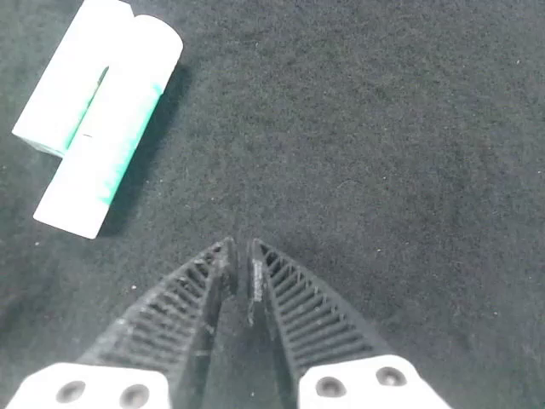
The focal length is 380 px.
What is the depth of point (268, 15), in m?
0.171
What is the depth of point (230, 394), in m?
0.140
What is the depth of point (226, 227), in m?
0.151
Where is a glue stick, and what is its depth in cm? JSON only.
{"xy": [116, 152], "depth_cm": 13.4}
